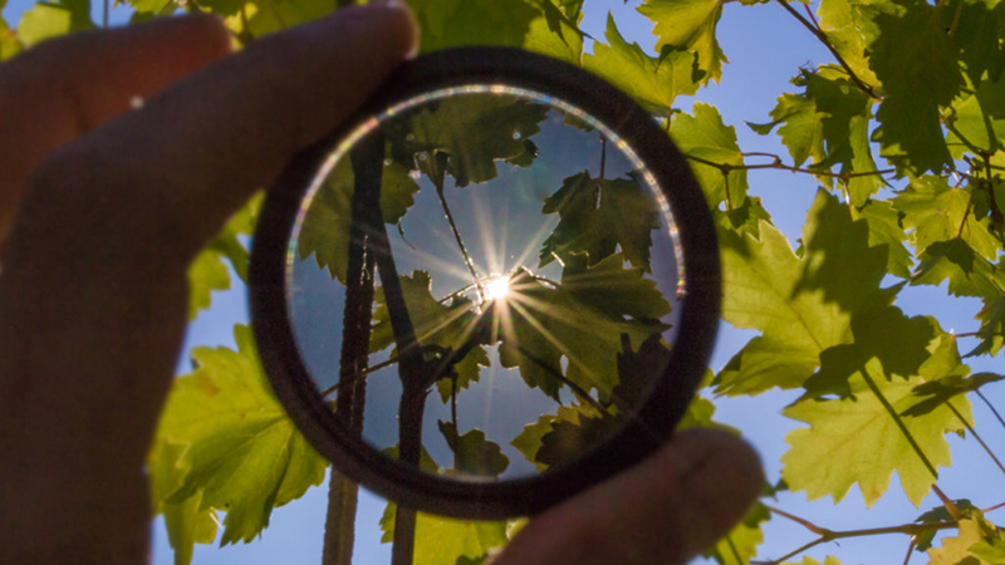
Tell me if the circular lens filter would slide into a 0.035 metres opening without touching the sides. True or false? False
From this photo, how wide is the black lens rim? Use m. A rough figure will do. 0.07 metres
